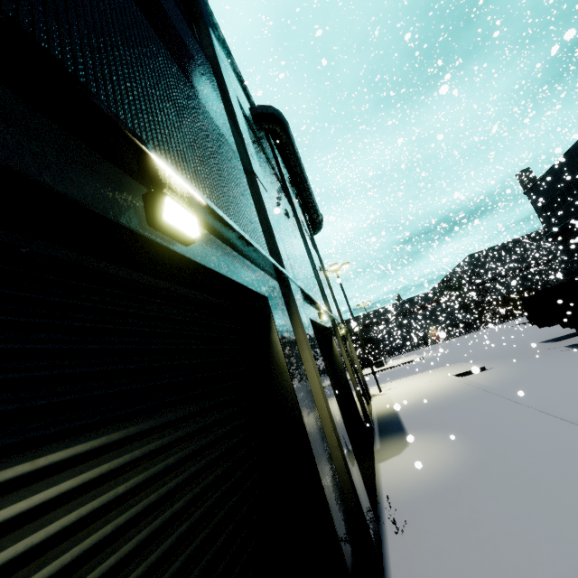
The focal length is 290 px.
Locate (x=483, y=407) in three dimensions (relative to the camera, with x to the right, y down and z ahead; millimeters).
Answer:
(7013, 4280, 10414)

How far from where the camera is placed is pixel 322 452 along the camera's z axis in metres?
4.32

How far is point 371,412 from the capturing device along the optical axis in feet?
52.2

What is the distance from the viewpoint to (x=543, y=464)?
19.1ft

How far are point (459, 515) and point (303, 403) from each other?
371cm

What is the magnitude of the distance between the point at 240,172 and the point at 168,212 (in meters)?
4.24

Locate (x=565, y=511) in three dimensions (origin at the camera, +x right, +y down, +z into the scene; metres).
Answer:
(4.22, 3.40, 4.41)

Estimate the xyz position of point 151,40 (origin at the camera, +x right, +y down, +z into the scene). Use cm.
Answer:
(-172, -311, 361)

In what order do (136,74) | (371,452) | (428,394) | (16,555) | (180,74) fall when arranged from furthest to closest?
(428,394) > (371,452) > (180,74) > (136,74) > (16,555)

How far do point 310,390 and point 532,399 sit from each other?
10034 millimetres

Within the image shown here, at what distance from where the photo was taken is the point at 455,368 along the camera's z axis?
2058 centimetres

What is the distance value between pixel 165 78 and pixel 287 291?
3605mm

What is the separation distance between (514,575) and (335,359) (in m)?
8.19

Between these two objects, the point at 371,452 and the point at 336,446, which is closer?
the point at 336,446

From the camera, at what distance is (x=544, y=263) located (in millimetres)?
59750

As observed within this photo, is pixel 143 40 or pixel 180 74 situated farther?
pixel 180 74

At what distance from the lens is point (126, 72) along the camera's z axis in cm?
265

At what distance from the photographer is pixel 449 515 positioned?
5.20 metres

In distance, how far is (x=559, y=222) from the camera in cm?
3191

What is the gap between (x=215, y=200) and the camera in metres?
3.76

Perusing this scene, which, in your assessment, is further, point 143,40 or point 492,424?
point 492,424

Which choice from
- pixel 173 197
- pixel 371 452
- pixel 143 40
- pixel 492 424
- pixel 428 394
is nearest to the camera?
pixel 173 197

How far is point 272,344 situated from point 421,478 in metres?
5.55
